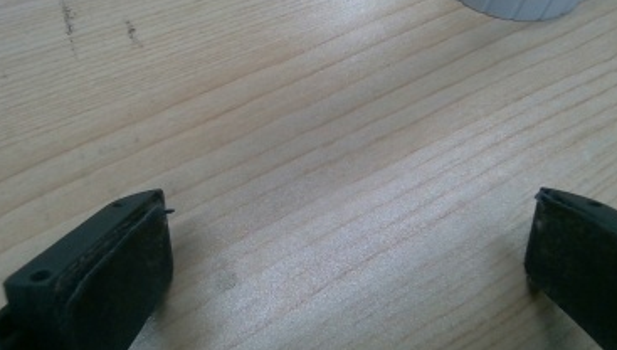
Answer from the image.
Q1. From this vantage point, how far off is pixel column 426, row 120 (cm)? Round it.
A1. roughly 12 cm

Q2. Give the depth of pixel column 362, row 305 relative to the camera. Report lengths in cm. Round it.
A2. roughly 9 cm

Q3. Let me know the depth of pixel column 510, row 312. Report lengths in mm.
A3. roughly 89 mm

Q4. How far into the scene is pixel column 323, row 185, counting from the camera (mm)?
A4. roughly 106 mm

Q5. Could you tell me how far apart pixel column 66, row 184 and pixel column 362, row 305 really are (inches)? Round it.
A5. roughly 4 in

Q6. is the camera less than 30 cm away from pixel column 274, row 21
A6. yes

